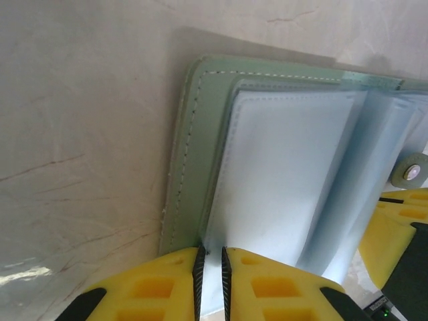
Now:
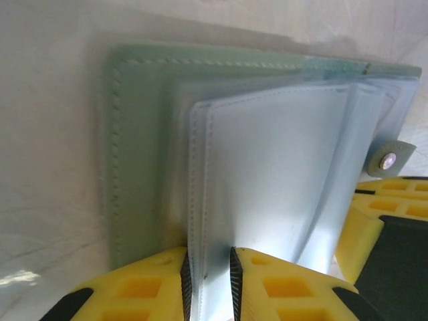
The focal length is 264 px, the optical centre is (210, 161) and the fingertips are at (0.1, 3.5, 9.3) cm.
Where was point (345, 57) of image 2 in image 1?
[381, 74]
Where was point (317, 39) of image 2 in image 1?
[358, 57]
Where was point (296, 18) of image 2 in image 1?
[342, 38]
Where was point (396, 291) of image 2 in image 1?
[426, 298]
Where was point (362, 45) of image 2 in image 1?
[396, 62]
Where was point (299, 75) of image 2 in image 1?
[337, 87]
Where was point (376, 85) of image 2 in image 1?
[410, 101]
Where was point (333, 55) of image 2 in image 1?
[370, 72]
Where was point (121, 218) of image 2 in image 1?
[179, 212]
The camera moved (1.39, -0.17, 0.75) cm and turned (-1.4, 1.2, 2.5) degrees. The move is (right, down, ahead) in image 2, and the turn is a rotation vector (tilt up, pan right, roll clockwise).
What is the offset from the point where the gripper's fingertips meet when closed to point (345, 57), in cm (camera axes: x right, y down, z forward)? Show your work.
In image 1: (381, 74)
Lens distortion: small
Without the rotation = (381, 74) rotated by (1.4, -1.2, -2.5) degrees = (371, 61)
Parallax in x = 371 - 345 = 26 px
Pixels from centre = 371 - 210 = 161 px
Depth = (focal length × move right - pixels from centre × move ahead) / parallax = (264 × 1.39 - 161 × 0.75) / 26 = (366.96 - 120.75) / 26 = 246.21 / 26 = 9.5 cm
Right of the camera = (x - centre x) × depth / focal length = (345 - 210) × 9.5 / 264 = 4.9 cm
Down from the camera = (y - centre y) × depth / focal length = (57 - 161) × 9.5 / 264 = -3.7 cm
Offset = (right, down, depth) - fingertips = (4.9, -3.7, 9.5) - (0.1, 3.5, 9.3) = (4.8, -7.2, 0.2) cm
Is that point where the fingertips would close? no
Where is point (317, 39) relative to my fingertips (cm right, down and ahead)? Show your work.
In image 1: (358, 57)
Lens distortion: small
Without the rotation = (358, 57) rotated by (1.4, -1.2, -2.5) degrees = (347, 44)
Parallax in x = 347 - 317 = 30 px
Pixels from centre = 347 - 210 = 137 px
Depth = (focal length × move right - pixels from centre × move ahead) / parallax = (264 × 1.39 - 137 × 0.75) / 30 = (366.96 - 102.75) / 30 = 264.21 / 30 = 8.8 cm
Right of the camera = (x - centre x) × depth / focal length = (317 - 210) × 8.8 / 264 = 3.6 cm
Down from the camera = (y - centre y) × depth / focal length = (39 - 161) × 8.8 / 264 = -4.1 cm
Offset = (right, down, depth) - fingertips = (3.6, -4.1, 8.8) - (0.1, 3.5, 9.3) = (3.5, -7.6, -0.5) cm
Is that point where the fingertips would close? no
